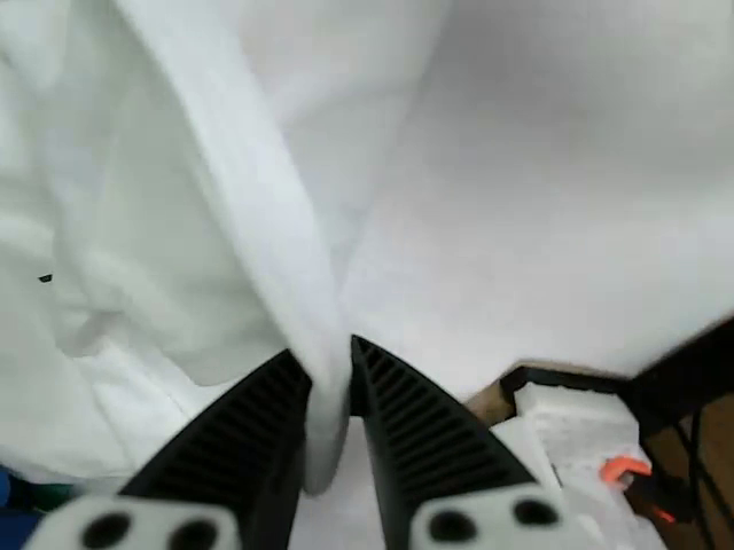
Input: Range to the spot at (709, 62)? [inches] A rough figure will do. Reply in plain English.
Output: Looks like 7 inches.
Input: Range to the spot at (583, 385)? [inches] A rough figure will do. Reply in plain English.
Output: Looks like 10 inches.
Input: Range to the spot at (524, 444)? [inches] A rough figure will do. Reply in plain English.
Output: Looks like 9 inches.
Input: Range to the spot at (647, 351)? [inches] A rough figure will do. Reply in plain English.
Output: Looks like 9 inches.
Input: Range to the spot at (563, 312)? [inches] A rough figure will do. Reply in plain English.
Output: Looks like 9 inches.
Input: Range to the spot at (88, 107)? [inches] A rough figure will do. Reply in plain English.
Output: Looks like 6 inches.
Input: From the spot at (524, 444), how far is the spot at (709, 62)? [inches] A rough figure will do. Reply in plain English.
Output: My estimate is 6 inches.
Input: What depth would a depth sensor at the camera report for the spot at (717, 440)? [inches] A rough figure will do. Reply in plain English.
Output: About 10 inches.
